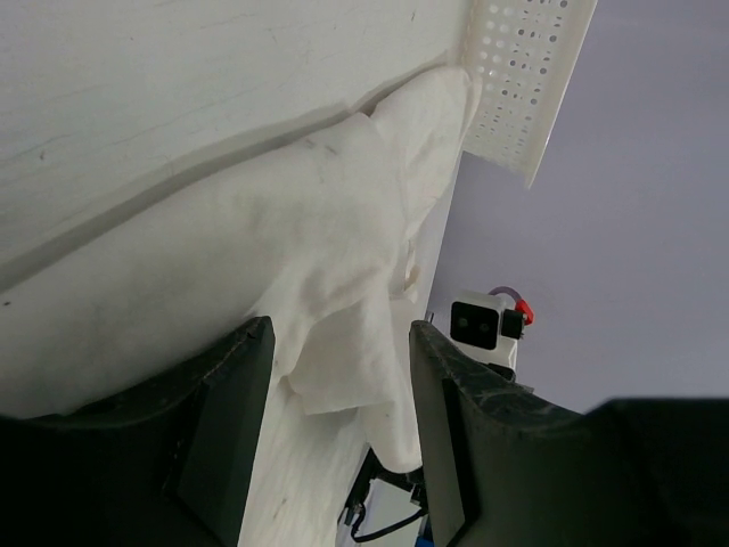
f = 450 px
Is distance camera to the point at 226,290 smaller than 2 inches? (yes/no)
no
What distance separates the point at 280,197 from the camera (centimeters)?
12.7 centimeters
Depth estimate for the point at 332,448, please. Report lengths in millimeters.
358 millimeters
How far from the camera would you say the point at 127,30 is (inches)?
3.0 inches
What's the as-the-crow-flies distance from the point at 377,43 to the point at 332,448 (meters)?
0.291 meters
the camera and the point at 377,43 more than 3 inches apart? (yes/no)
yes
